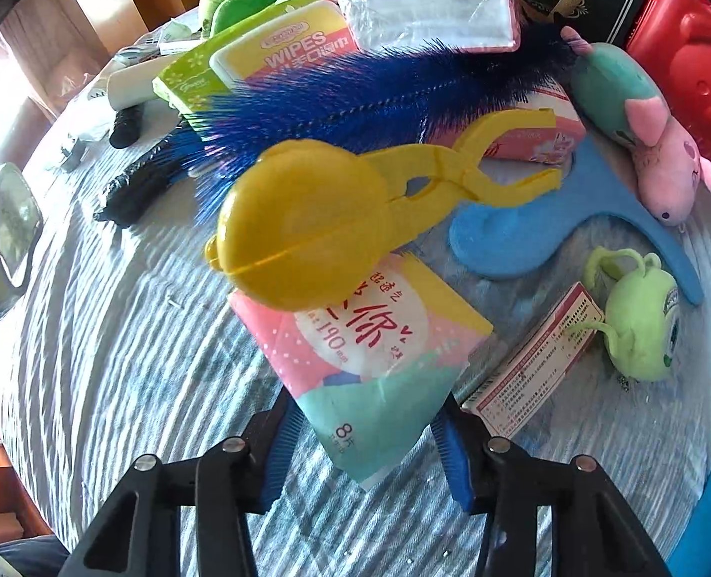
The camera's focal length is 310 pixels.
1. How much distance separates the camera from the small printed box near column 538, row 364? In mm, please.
Roughly 129 mm
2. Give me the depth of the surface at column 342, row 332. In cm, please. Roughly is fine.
Roughly 10 cm
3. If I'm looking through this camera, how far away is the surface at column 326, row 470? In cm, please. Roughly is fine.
Roughly 13 cm
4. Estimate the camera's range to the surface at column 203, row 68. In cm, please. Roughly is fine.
Roughly 13 cm
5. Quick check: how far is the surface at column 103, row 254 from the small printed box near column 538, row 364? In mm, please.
Roughly 302 mm
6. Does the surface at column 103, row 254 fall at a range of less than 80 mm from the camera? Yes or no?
No
